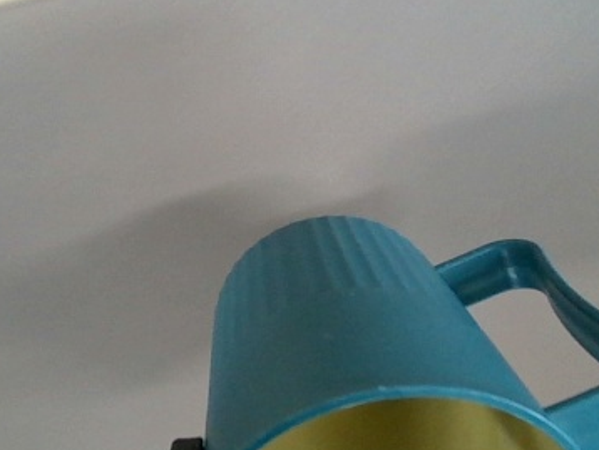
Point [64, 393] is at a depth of 334 millimeters.
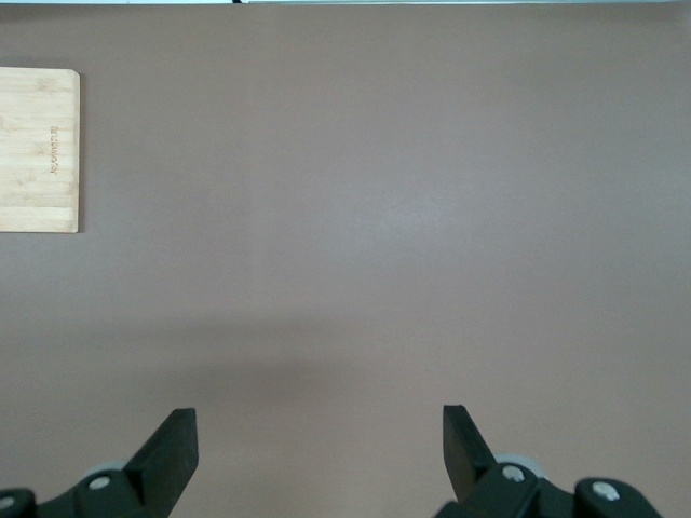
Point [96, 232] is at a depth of 627 millimeters.
